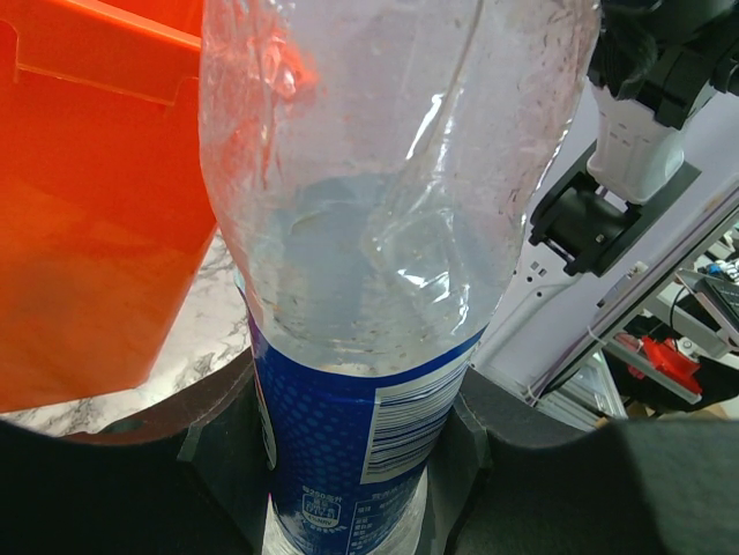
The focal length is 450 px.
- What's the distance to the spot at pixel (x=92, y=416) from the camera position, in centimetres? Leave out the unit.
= 45.1
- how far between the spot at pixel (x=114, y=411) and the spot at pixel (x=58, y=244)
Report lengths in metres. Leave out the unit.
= 0.224
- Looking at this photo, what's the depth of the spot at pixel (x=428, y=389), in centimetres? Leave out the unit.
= 7.9
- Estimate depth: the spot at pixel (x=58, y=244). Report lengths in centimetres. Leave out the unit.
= 31.7
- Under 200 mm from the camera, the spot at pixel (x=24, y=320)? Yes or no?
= no
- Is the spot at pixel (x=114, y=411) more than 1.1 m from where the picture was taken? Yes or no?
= no
